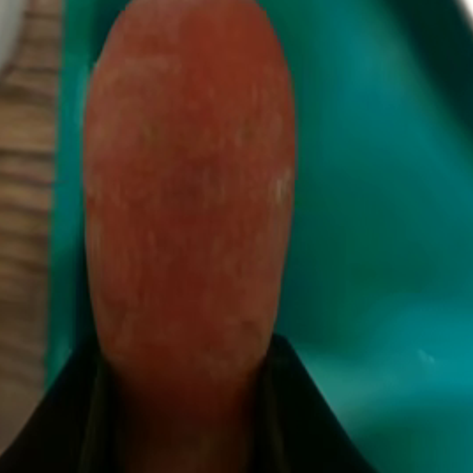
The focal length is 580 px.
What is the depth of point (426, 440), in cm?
10.4
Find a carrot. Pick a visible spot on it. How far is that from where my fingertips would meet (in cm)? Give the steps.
Where the fingertips would meet: at (178, 363), depth ≈ 9.5 cm
Carrot: at (191, 113), depth ≈ 6.8 cm
Forward = object depth - fingertip depth = 6.8 - 9.5 = -2.7 cm
Right of the fingertips ≈ 0.2 cm
Down from the fingertips ≈ -3.9 cm
Total distance = √(forward² + right² + down²) = √((-2.7)² + 0.2² + (-3.9)²) = 4.7 cm
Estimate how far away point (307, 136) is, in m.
0.099
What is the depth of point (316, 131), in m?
0.099
